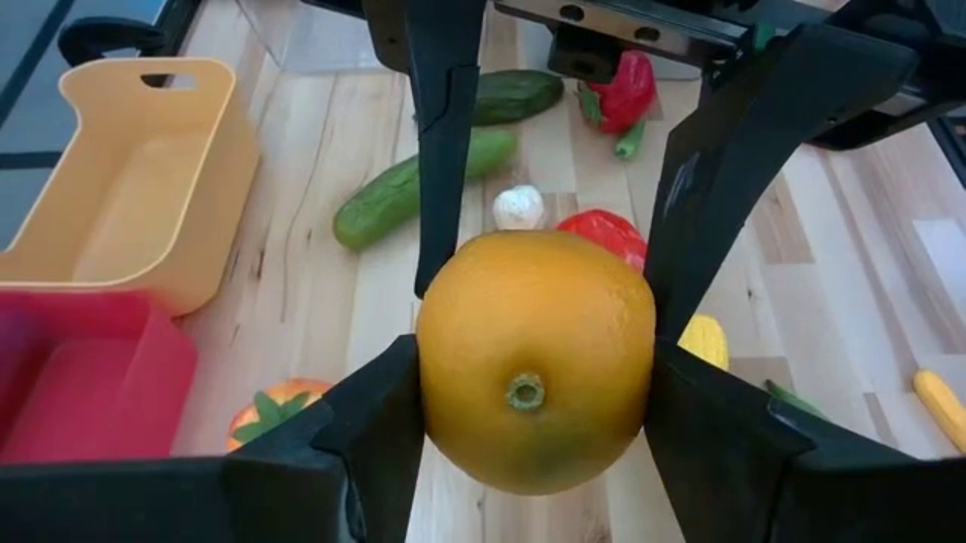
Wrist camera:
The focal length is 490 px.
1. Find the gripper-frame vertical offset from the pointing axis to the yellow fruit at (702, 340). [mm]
Down: 87 mm.
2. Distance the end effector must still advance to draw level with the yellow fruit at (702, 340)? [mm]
179 mm.
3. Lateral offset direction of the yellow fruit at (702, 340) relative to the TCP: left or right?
Right.
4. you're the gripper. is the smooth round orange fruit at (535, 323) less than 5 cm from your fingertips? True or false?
True.
